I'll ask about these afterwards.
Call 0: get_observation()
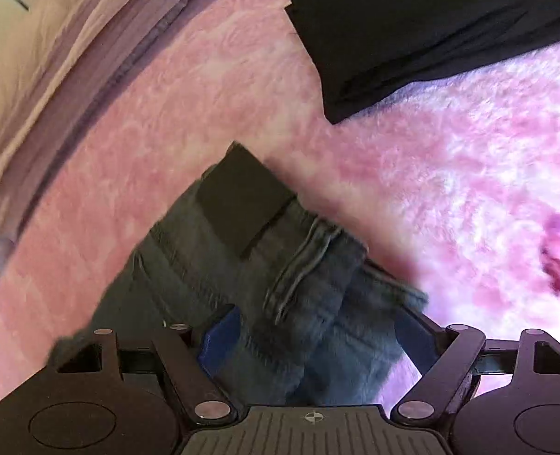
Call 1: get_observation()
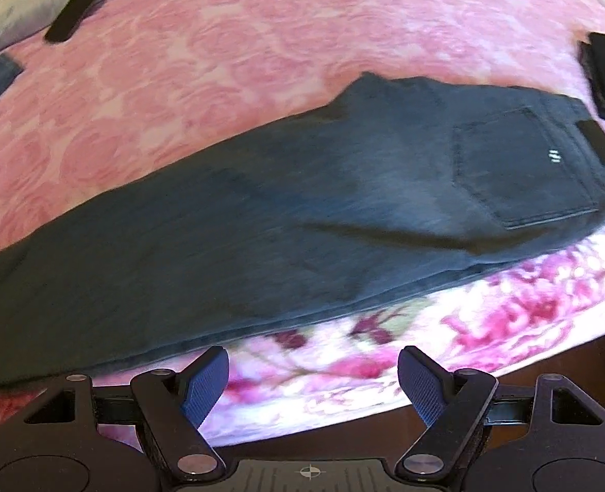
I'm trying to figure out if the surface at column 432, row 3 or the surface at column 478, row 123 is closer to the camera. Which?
surface at column 478, row 123
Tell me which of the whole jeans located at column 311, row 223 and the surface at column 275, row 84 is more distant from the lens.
surface at column 275, row 84
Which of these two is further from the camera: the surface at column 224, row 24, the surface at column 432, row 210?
surface at column 224, row 24
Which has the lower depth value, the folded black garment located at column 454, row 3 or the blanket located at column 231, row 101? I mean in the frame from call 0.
folded black garment
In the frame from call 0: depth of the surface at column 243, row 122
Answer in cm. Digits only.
33.8
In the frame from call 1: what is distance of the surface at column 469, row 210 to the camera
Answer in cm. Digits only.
33.3
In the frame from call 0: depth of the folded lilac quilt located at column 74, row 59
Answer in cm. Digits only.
48.0
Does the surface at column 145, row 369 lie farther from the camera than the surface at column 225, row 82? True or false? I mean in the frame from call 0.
false
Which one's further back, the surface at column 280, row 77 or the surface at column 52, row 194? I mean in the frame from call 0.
surface at column 52, row 194
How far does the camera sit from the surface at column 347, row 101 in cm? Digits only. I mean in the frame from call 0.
24.7
